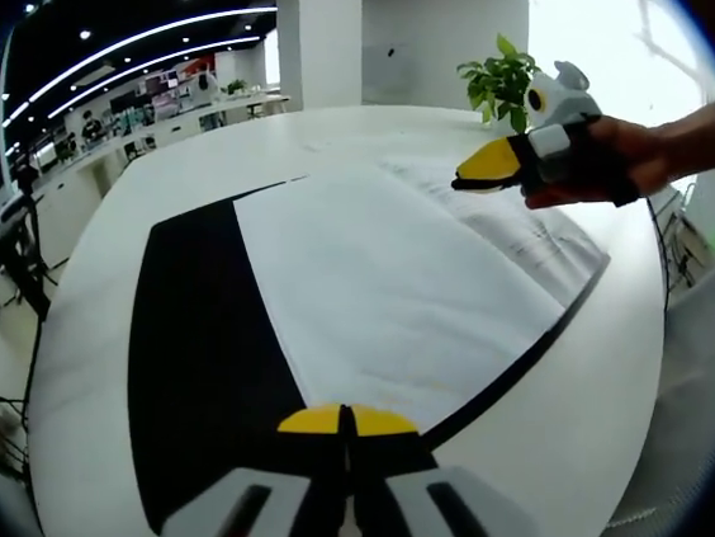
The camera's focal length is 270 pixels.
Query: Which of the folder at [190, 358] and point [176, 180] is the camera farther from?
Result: Point [176, 180].
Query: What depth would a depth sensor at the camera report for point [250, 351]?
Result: 141 millimetres.
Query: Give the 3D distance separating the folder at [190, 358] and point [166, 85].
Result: 5268 millimetres.
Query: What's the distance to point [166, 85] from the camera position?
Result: 2866 millimetres.
